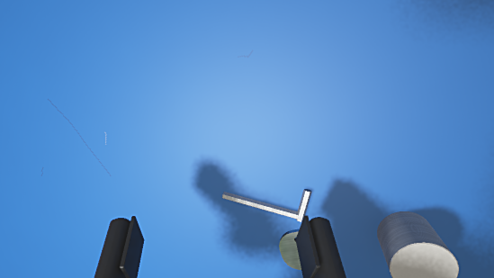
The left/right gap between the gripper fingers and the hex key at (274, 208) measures 3.2 centimeters right.
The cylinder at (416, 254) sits 8.5 centimeters from the gripper's fingertips.
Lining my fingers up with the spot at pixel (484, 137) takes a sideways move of 12.0 centimeters right.
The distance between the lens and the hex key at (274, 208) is 17.2 centimeters.
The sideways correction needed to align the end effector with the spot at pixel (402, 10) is 8.0 centimeters right.
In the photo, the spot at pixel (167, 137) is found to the left of the gripper.
